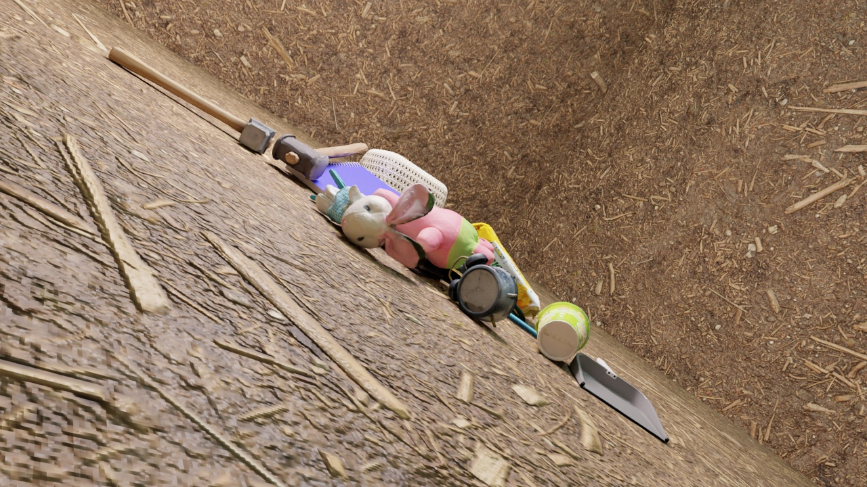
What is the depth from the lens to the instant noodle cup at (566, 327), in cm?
109.1
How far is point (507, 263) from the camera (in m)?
1.32
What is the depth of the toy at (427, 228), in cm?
107.2
